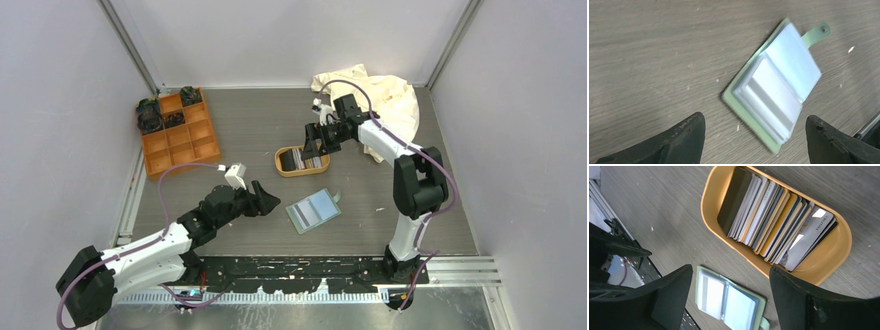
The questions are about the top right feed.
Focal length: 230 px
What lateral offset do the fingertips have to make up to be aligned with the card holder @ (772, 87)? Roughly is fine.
Looks like 2 cm right.
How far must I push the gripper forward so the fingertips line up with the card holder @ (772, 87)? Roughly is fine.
10 cm in the pointing direction.
